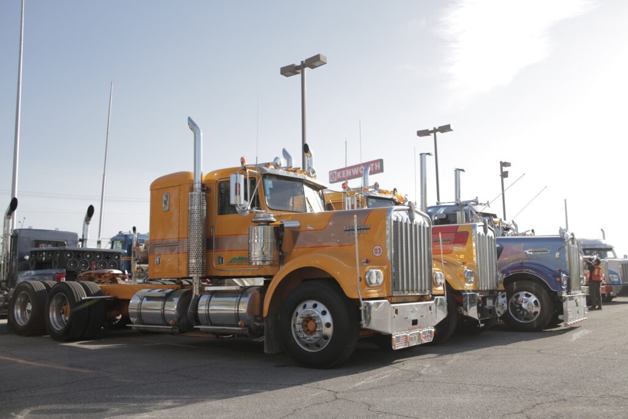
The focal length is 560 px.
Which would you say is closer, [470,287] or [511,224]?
[470,287]

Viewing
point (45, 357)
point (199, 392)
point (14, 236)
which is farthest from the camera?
point (14, 236)

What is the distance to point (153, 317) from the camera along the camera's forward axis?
925 cm

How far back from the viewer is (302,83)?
53.4 feet

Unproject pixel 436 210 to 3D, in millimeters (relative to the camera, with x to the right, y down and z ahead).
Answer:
(3379, 34, 15312)

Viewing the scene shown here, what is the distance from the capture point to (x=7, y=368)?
24.6ft

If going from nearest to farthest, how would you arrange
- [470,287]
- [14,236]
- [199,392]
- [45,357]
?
[199,392], [45,357], [470,287], [14,236]

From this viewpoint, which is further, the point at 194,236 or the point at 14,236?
the point at 14,236

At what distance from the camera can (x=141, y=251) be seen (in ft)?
40.7

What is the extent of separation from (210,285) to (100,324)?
3.07 metres

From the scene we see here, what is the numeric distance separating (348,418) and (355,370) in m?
2.41

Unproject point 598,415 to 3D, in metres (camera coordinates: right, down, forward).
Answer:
(2.40, 1.73, 4.70)

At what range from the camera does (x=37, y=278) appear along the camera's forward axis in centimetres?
1355

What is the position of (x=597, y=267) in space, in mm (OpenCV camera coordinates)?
(8913, 1815, 17547)

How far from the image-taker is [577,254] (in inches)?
512

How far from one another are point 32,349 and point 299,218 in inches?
203

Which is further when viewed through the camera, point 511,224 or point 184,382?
point 511,224

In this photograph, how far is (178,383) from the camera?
6434 millimetres

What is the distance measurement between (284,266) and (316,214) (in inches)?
42.6

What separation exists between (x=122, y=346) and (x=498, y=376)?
21.6 ft

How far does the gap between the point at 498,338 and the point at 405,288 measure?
12.6 feet

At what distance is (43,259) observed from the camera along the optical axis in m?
14.0

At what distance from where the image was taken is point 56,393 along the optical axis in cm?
591
